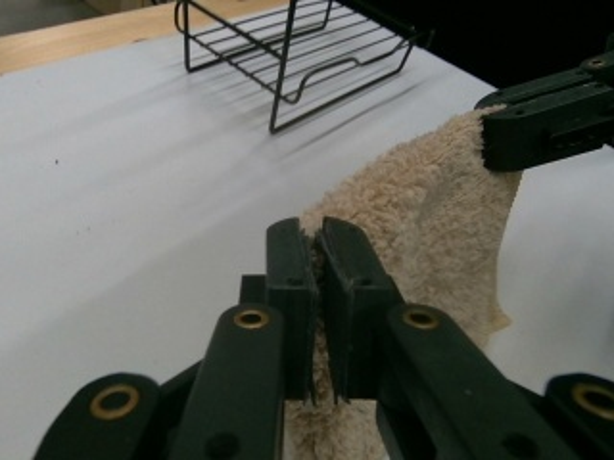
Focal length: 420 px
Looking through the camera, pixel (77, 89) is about 312 millimetres away.
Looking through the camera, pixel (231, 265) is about 240 millimetres away.
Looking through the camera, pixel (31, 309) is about 194 millimetres away.
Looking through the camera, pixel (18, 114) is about 279 millimetres away.
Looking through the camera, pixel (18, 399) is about 168 millimetres away.
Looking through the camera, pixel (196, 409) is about 51 millimetres away.
